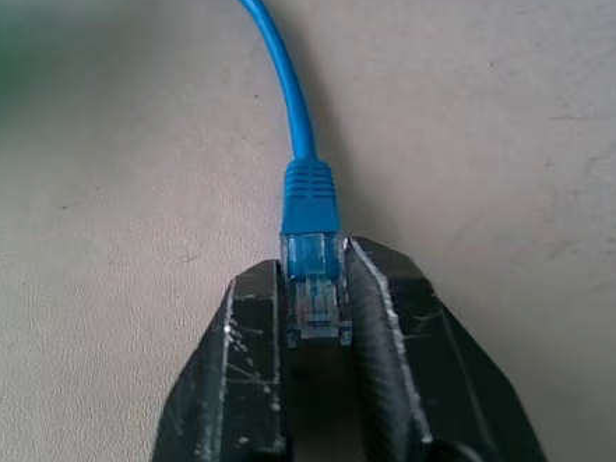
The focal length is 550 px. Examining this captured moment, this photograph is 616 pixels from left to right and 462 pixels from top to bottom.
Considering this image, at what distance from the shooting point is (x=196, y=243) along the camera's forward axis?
107 mm

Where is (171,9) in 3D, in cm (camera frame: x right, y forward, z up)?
(-4.0, 16.0, 6.5)

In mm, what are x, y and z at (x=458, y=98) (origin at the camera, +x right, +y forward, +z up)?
(36, 136, 32)

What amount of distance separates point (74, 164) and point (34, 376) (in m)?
0.051

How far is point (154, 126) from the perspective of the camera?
12.9 cm

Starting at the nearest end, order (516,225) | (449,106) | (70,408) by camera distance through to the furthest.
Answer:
1. (70,408)
2. (516,225)
3. (449,106)

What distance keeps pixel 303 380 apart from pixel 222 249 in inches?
1.23

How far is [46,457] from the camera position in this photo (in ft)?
0.270

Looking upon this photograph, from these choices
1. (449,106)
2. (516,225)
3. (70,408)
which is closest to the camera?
(70,408)

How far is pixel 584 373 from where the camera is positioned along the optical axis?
93 mm

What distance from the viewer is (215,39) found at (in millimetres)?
150

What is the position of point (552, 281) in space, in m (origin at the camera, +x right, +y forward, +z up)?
(0.044, 0.104, -0.009)

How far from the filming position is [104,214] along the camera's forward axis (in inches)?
4.43

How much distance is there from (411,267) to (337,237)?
22 millimetres

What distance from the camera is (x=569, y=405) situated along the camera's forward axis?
3.49 inches

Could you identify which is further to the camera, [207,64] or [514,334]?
[207,64]

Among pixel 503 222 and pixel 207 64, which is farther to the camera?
pixel 207 64

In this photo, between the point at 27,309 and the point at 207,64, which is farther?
the point at 207,64

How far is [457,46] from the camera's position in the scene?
0.490 feet

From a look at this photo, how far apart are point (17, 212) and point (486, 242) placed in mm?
96

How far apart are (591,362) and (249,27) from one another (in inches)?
4.62

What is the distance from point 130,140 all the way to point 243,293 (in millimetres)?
61

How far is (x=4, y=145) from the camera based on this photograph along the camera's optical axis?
0.409 ft
